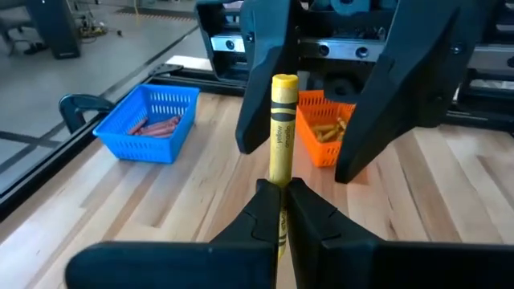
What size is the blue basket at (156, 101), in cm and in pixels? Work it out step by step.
Actual size ≈ 12.5 cm
Edges: (105, 118), (190, 126)
Apparent size = √((190 - 105)² + (126 - 118)²) = 85 px
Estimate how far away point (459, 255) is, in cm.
3.5
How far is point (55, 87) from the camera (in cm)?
231.3
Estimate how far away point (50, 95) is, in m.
2.209
